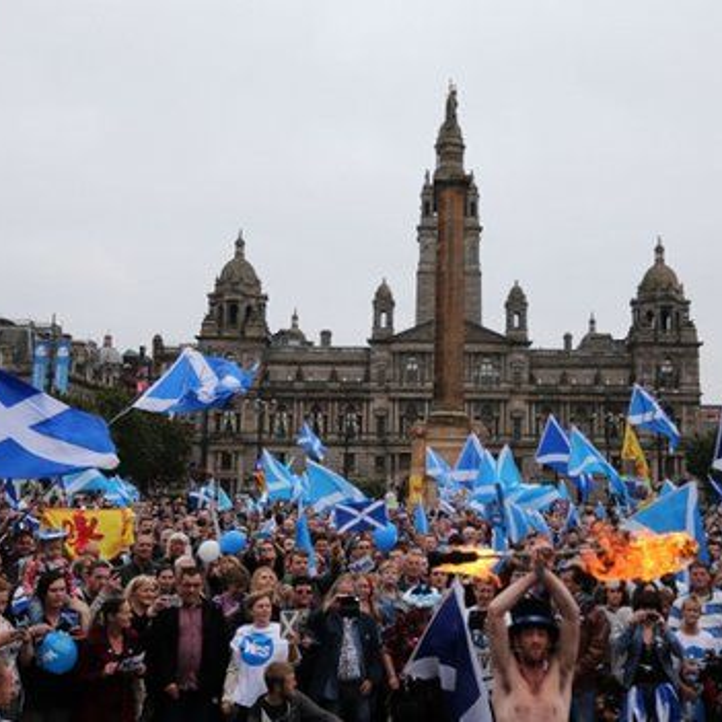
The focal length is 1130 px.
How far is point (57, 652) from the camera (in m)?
7.051
